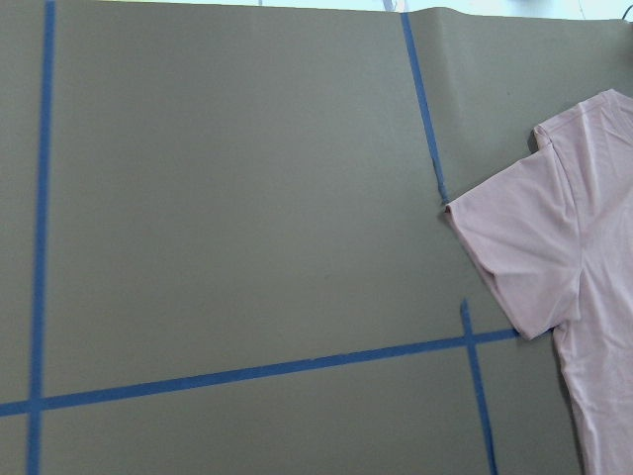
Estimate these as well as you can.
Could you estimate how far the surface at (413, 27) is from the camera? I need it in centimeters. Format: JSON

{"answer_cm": 56.9}

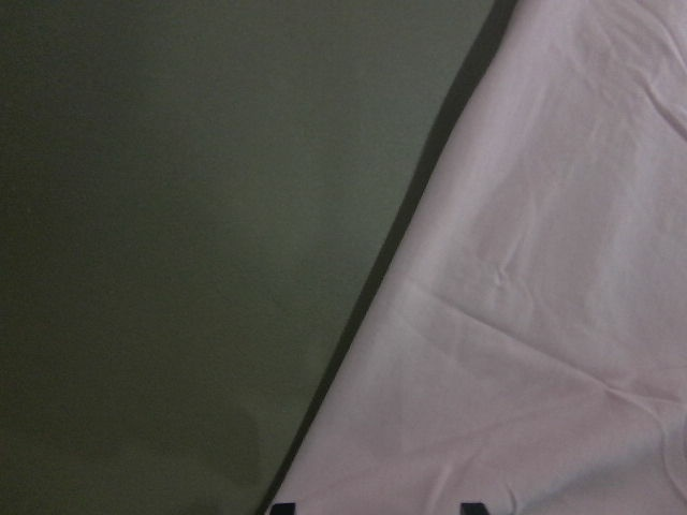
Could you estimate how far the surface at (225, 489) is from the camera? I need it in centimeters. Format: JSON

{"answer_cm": 17.5}

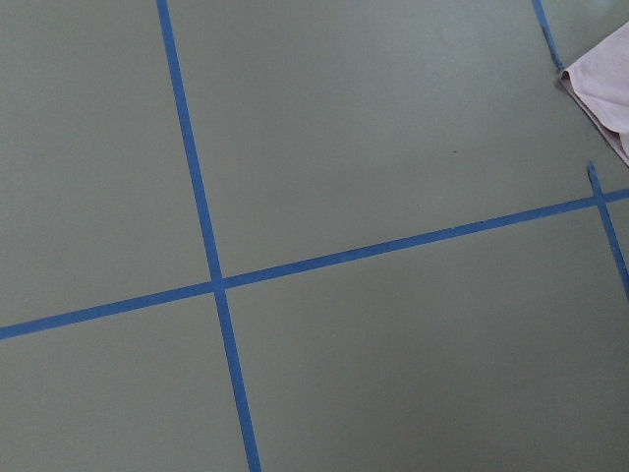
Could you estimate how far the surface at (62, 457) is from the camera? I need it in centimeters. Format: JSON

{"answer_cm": 38.3}

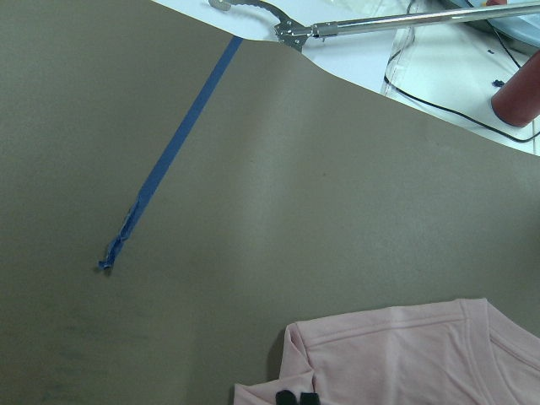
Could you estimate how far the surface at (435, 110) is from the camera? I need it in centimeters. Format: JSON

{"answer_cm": 54.6}

